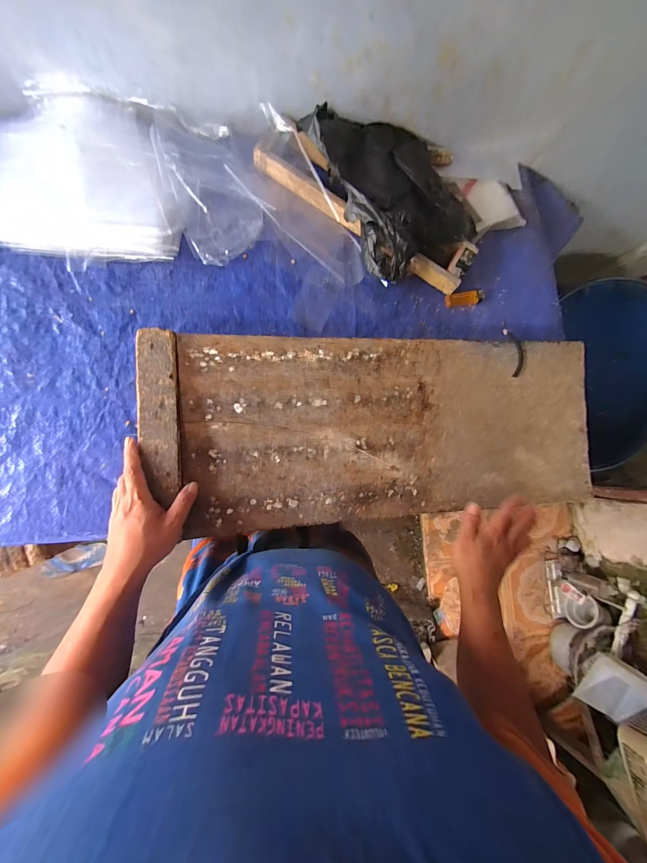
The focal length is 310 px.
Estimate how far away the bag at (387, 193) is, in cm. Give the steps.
Opposite edges: (318, 105), (402, 278)
Physical size ≈ 35.0 cm
Apparent size = sqrt((402 - 318)^2 + (278 - 105)^2) = 192 px
Depth = focal length * physical size / apparent size = 310 * 35.0 / 192 = 56.5 cm
